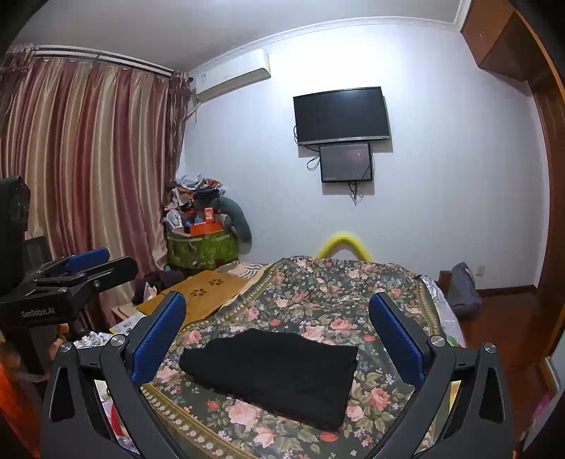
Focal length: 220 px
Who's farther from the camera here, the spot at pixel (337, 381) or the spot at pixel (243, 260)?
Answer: The spot at pixel (243, 260)
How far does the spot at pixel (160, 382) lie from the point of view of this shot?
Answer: Around 0.3 m
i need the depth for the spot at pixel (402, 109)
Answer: Around 1.3 m
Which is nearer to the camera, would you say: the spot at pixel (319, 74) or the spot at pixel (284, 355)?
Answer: The spot at pixel (284, 355)
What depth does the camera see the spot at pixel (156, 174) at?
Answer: Around 1.9 m
